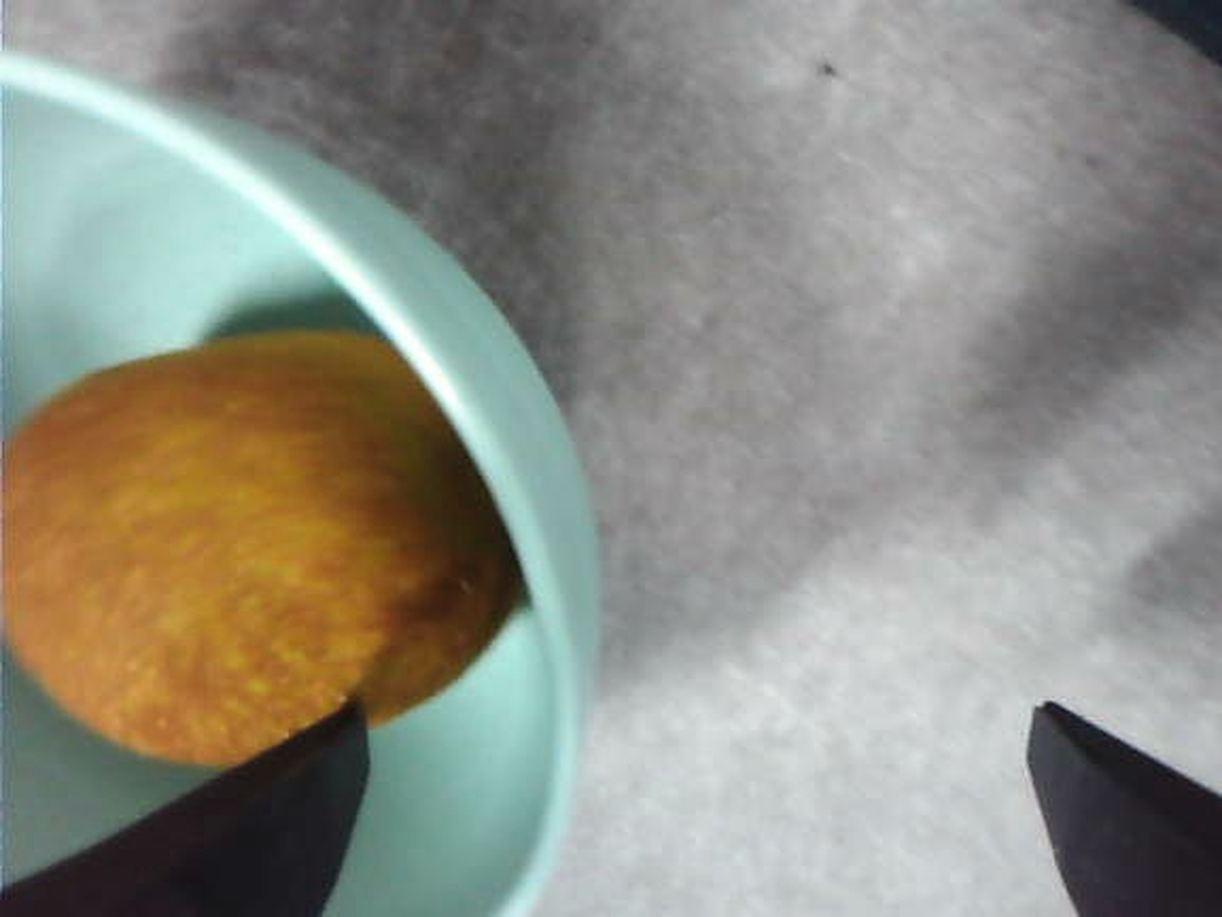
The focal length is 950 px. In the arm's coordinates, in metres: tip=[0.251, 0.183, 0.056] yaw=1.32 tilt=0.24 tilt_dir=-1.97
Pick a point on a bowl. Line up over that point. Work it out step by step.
Bowl: at (166, 228)
Where the gripper would land: (752, 618)
Gap right in the image ≈ -0.085 m
Gap up in the image ≈ 0.060 m
Image right, in the arm's axes = (cos(yaw), sin(yaw)) = (cos(1.32), sin(1.32)) = (0.248, 0.969)
Image up, in the arm's axes = (-sin(yaw), cos(yaw)) = (-0.969, 0.248)
Move = gap right · image right + gap up · image up = -0.085 · (0.248, 0.969) + 0.060 · (-0.969, 0.248) = (-0.079, -0.067) m
New position = tip + move = (0.251, 0.183) + (-0.079, -0.067) = (0.172, 0.116) m
Distance to move = √((-0.079)² + (-0.067)²) = 0.104 m
Lined up already (within 0.02 m)? 0.104 ≥ 0.02, so no
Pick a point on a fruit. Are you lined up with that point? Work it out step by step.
Fruit: at (257, 540)
Where the gripper would land: (752, 618)
Gap right in the image ≈ -0.051 m
Gap up in the image ≈ 0.027 m
Image right, in the arm's axes = (cos(yaw), sin(yaw)) = (cos(1.32), sin(1.32)) = (0.248, 0.969)
Image up, in the arm's axes = (-sin(yaw), cos(yaw)) = (-0.969, 0.248)
Move = gap right · image right + gap up · image up = -0.051 · (0.248, 0.969) + 0.027 · (-0.969, 0.248) = (-0.039, -0.043) m
New position = tip + move = (0.251, 0.183) + (-0.039, -0.043) = (0.212, 0.140) m
Distance to move = √((-0.039)² + (-0.043)²) = 0.058 m
Lined up (within 0.02 m)? 0.058 ≥ 0.02, so no
